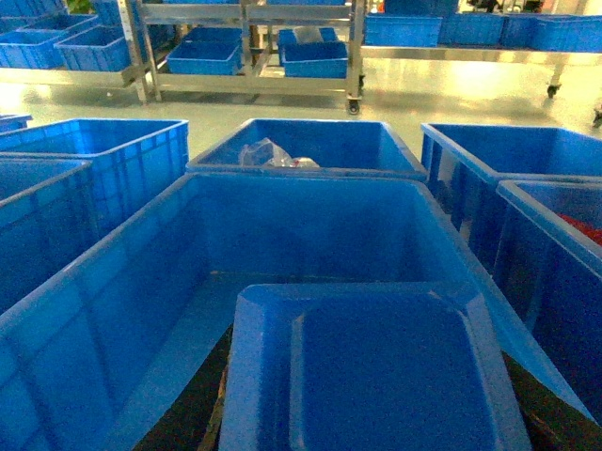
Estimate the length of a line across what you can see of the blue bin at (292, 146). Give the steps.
True span ≈ 33.9 cm
Opposite edges: (216, 144), (410, 151)
Span in pixels = √((410 − 216)² + (151 − 144)²) = 194 px
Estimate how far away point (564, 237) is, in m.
0.348
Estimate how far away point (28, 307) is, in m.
0.240
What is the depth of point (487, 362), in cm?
6.5
